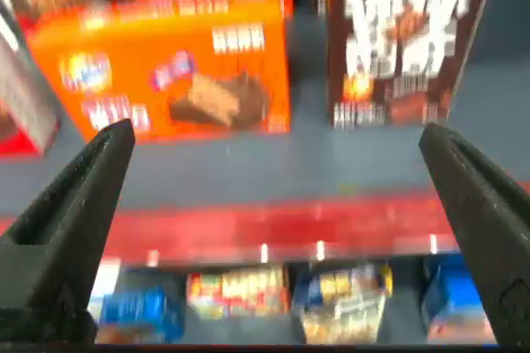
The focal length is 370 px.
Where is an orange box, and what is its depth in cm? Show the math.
Location: (166, 61)
Edges: (45, 74), (286, 61)
Size in the image = √((286 − 45)² + (74 − 61)²) = 241 px
True size ≈ 16.8 cm
Distance from the camera = focal length × true size / size in the image = 370 × 16.8 / 241 = 25.8 cm
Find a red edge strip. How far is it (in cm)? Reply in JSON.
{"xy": [391, 223], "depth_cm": 23.3}
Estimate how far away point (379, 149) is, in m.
0.268
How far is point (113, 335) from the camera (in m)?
0.564
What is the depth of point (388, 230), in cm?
23.5
